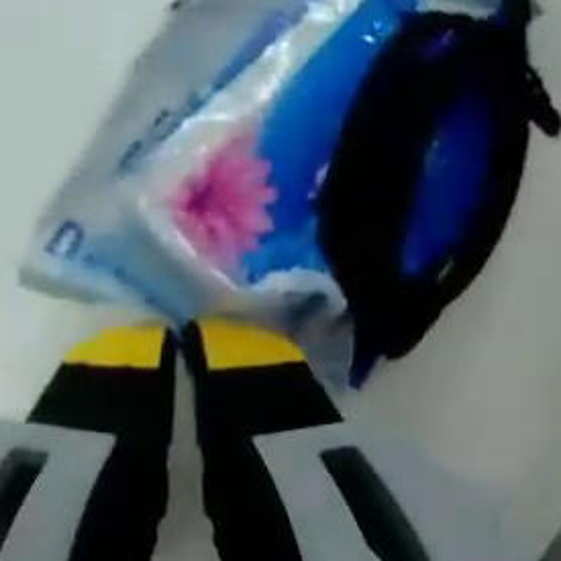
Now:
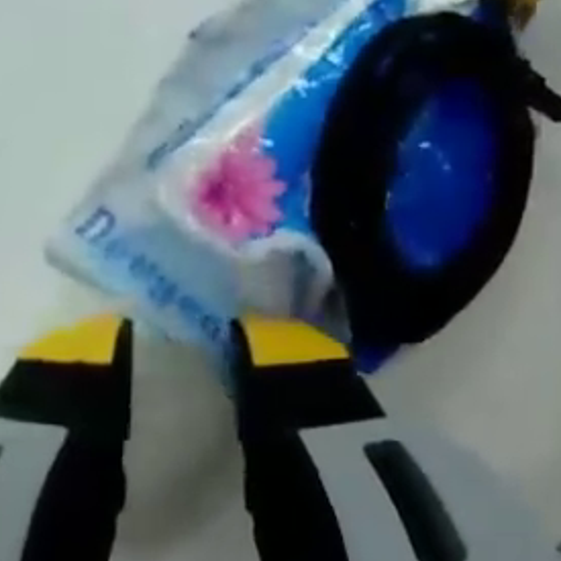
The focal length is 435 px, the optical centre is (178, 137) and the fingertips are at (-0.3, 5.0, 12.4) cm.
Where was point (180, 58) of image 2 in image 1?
[159, 34]
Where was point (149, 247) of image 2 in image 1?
[126, 260]
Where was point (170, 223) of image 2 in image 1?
[146, 236]
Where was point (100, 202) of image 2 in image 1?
[67, 214]
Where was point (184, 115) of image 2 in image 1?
[163, 105]
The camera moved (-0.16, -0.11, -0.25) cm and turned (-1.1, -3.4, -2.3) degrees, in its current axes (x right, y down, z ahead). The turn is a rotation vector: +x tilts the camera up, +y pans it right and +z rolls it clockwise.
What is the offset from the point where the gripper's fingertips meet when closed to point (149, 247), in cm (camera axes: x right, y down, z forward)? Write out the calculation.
Same point in image 1: (126, 260)
Lens distortion: small
Without the rotation = (126, 260) rotated by (1.1, 3.4, 2.3) degrees = (148, 249)
Shift in y = 249 - 247 = 2 px, too small to triangulate
Depth by eye ~ 13.4 cm
Right of the camera = (x - centre x) * depth / focal length = (149 - 178) * 13.4 / 435 = -0.9 cm
Down from the camera = (y - centre y) * depth / focal length = (247 - 137) * 13.4 / 435 = 3.4 cm
Offset = (right, down, depth) - fingertips = (-0.9, 3.4, 13.4) - (-0.3, 5.0, 12.4) = (-0.6, -1.6, 1.0) cm
Would the fingertips close on that exact spot? maybe
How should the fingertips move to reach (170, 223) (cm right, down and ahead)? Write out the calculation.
Same point in image 1: (146, 236)
Lens distortion: small
Without the rotation = (146, 236) rotated by (1.1, 3.4, 2.3) degrees = (168, 226)
Shift in y = 226 - 223 = 3 px, too small to triangulate
Depth by eye ~ 13.6 cm
Right of the camera = (x - centre x) * depth / focal length = (170 - 178) * 13.6 / 435 = -0.3 cm
Down from the camera = (y - centre y) * depth / focal length = (223 - 137) * 13.6 / 435 = 2.7 cm
Offset = (right, down, depth) - fingertips = (-0.3, 2.7, 13.6) - (-0.3, 5.0, 12.4) = (0.0, -2.3, 1.2) cm
Would the fingertips close on that exact spot? no
